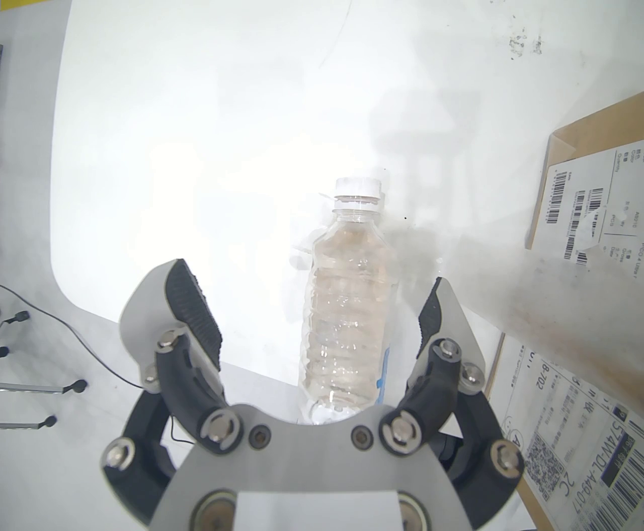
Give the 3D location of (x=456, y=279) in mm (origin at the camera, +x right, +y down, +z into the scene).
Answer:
(113, 9, 188)

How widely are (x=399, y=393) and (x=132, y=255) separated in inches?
11.59

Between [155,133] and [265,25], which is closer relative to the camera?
[265,25]

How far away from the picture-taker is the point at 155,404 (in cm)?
7.5

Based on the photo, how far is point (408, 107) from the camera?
17.0 cm

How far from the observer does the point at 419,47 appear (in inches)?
6.32

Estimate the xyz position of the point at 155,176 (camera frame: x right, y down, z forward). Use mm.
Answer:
(-146, -84, 215)

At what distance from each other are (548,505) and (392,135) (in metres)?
0.249

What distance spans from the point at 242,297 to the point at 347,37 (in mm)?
224

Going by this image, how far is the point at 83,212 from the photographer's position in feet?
0.780

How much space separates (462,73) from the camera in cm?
15.9

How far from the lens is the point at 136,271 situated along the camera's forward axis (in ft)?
0.788

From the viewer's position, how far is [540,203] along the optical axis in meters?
0.160

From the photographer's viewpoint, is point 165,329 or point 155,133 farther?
point 155,133

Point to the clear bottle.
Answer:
(347, 302)

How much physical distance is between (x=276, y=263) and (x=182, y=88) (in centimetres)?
16.9

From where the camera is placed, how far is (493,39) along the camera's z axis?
15.1cm
